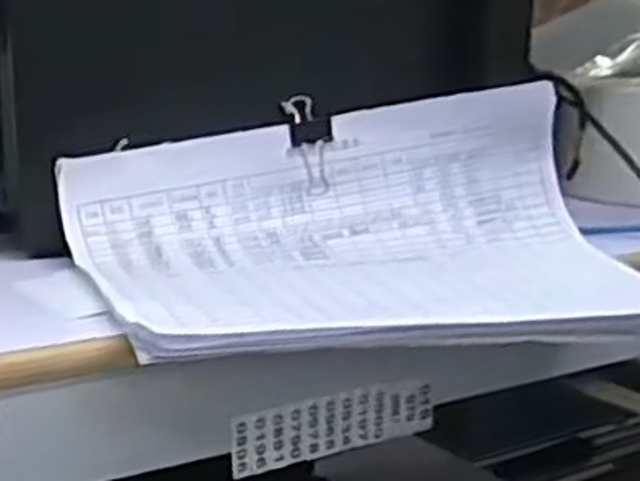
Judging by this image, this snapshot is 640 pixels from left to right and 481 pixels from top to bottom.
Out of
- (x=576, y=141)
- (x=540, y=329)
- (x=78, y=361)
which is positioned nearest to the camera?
(x=78, y=361)

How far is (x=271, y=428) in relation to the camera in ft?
1.652

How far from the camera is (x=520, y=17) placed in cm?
59.8

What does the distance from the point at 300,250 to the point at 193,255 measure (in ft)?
0.196

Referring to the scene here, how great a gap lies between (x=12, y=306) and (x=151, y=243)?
0.321 feet

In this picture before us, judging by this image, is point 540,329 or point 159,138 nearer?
point 540,329

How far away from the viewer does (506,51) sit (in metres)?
0.604

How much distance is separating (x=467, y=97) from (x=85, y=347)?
0.893 feet

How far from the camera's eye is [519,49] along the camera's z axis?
607 mm

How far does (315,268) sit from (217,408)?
0.108 m

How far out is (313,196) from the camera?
1.991 feet

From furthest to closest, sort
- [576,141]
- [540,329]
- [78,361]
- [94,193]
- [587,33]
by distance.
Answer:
1. [587,33]
2. [576,141]
3. [94,193]
4. [540,329]
5. [78,361]

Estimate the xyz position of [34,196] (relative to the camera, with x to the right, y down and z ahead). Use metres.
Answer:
(-0.158, -0.024, 0.581)

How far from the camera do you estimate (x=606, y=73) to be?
0.786m

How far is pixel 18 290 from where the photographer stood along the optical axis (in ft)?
1.730

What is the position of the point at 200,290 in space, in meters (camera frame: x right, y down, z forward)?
(-0.058, 0.024, 0.508)

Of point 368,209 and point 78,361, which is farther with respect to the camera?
point 368,209

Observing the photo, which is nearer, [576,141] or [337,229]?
[337,229]

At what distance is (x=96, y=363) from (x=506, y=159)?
0.912 feet

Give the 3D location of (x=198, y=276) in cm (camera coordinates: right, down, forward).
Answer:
(-6.2, 1.8, 53.9)

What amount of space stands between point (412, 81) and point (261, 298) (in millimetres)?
230

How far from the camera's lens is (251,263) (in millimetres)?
567

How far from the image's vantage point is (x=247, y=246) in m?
0.584
